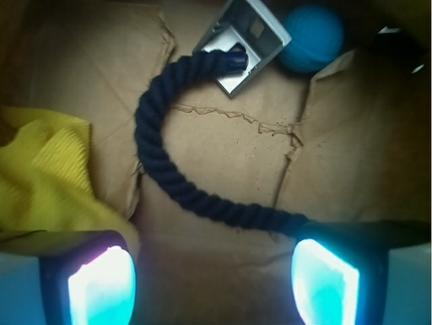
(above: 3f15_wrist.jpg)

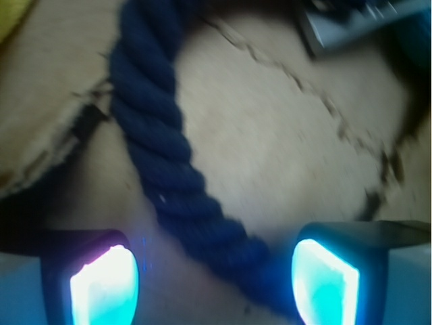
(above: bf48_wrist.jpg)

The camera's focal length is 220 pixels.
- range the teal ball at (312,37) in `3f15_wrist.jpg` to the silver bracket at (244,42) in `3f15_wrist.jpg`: 0.043m.
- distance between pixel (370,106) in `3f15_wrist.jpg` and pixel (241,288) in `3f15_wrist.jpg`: 0.165m.
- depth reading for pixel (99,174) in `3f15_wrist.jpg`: 0.159m.
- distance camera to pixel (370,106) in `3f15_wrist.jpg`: 0.153m.
